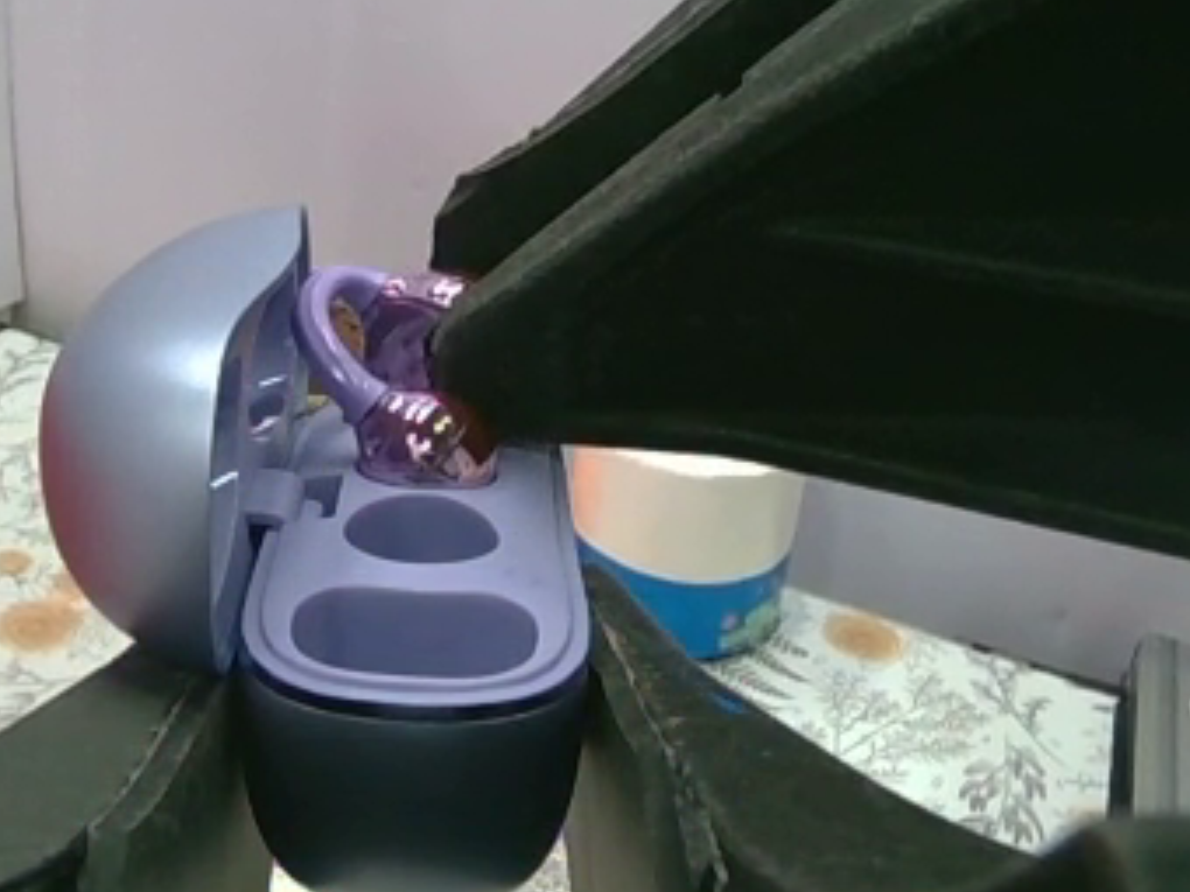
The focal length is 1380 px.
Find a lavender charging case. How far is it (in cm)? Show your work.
Pixel: (397, 631)
Opposite edges: (139, 267), (551, 846)
Size in pixels = √((551 - 139)² + (846 - 267)²) = 711 px
Actual size ≈ 5.5 cm
Depth = focal length · actual size / size in pixels = 1380 · 5.5 / 711 = 10.7 cm
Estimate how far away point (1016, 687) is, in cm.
68.0
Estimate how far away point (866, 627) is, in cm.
71.5
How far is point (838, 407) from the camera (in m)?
0.13
